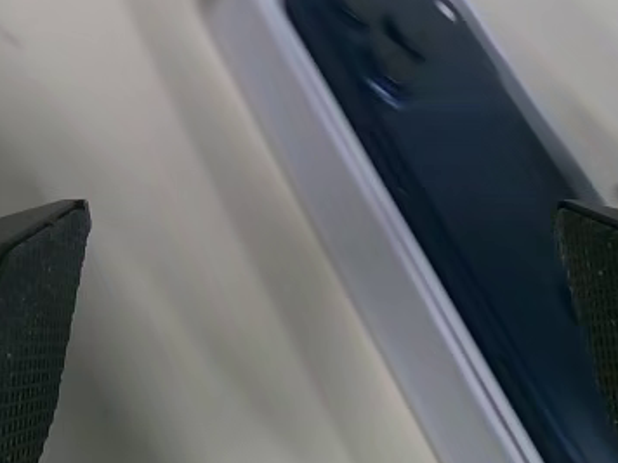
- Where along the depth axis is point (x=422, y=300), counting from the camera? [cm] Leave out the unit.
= 15.1
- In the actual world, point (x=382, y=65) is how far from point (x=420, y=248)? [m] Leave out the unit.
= 0.051
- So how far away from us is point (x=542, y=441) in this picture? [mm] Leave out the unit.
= 148
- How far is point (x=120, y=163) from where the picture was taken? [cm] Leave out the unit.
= 14.2
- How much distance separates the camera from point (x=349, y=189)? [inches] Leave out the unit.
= 6.2
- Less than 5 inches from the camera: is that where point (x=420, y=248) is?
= No
